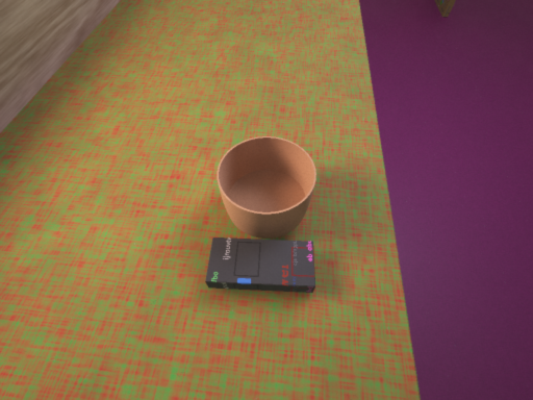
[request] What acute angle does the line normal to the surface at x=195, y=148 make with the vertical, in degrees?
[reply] approximately 0 deg
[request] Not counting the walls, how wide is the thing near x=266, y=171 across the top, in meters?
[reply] approximately 0.118 m
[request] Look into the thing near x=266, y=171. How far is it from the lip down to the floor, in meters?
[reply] approximately 0.063 m
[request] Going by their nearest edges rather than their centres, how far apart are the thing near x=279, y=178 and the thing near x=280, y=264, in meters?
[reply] approximately 0.010 m
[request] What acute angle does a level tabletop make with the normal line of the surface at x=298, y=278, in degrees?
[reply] approximately 90 deg
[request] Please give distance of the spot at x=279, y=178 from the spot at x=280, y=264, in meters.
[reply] approximately 0.140 m
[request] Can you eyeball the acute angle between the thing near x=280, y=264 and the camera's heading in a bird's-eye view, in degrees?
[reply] approximately 87 deg
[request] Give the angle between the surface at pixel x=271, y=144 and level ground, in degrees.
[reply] approximately 89 deg
